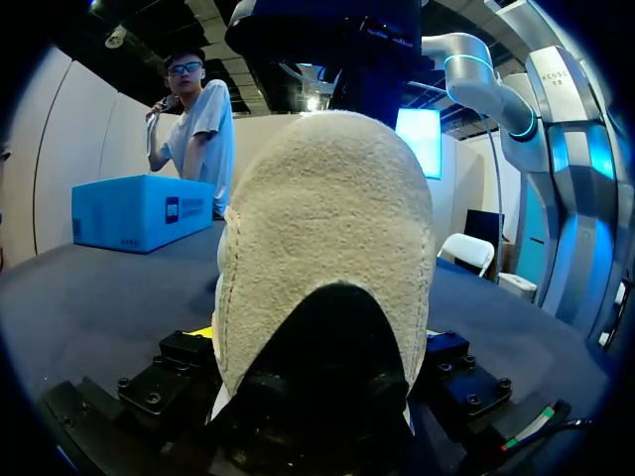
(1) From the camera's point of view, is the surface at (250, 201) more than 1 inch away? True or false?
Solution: true
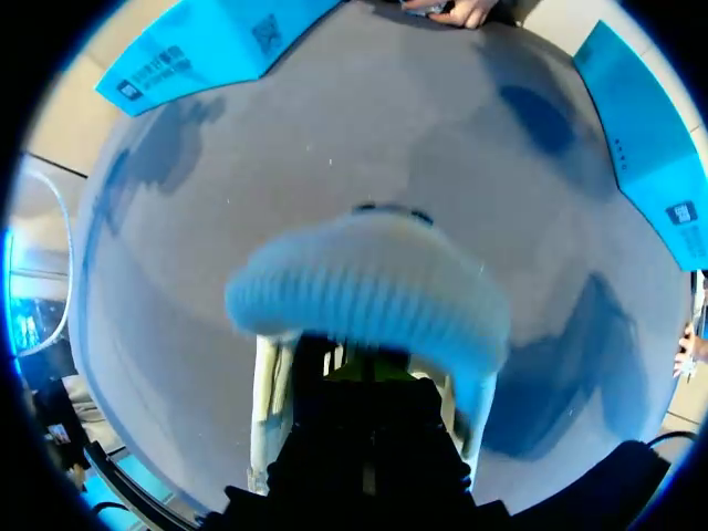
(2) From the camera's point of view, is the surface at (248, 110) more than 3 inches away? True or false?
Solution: true
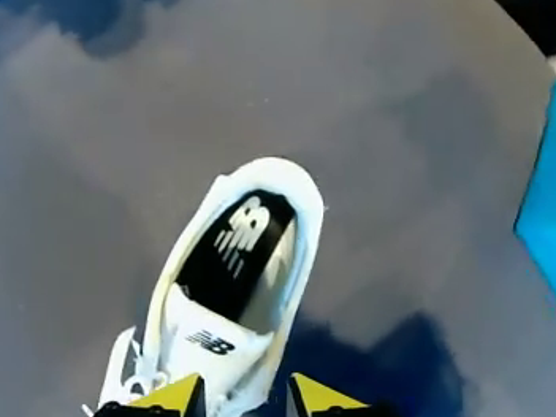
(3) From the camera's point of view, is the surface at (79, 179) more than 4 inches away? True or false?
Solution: true
